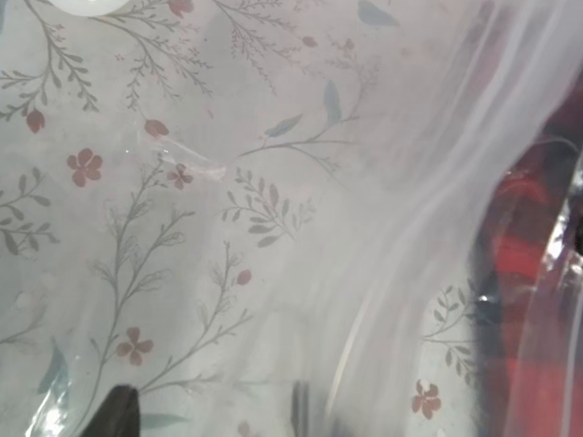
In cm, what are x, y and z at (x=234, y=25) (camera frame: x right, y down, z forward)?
(-3.3, -10.2, 21.8)

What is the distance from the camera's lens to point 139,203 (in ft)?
0.59

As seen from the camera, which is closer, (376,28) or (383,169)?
(383,169)

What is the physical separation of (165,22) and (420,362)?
0.21m

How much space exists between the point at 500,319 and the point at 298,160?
13.1 centimetres

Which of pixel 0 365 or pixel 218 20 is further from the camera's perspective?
pixel 218 20

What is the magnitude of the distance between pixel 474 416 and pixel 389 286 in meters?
0.07

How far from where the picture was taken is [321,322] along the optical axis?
0.663 ft

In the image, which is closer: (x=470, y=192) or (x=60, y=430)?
(x=60, y=430)

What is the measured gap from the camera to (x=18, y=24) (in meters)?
0.17

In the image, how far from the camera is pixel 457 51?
0.27 m

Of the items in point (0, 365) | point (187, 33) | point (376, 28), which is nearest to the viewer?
point (0, 365)

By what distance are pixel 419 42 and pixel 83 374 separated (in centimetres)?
25.2

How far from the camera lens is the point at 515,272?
0.25m

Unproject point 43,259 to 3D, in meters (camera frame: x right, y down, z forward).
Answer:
(-0.105, 0.016, 0.161)

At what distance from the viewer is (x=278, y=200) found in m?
0.21

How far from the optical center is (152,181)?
0.18 meters

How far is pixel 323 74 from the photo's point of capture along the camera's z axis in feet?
0.77

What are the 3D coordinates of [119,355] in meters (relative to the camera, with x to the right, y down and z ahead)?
(-0.072, 0.053, 0.166)

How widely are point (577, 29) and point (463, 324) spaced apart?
232mm

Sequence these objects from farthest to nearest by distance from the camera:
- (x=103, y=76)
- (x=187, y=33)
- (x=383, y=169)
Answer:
(x=383, y=169)
(x=187, y=33)
(x=103, y=76)

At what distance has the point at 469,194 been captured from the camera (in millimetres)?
252

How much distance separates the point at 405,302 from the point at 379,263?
0.070 feet
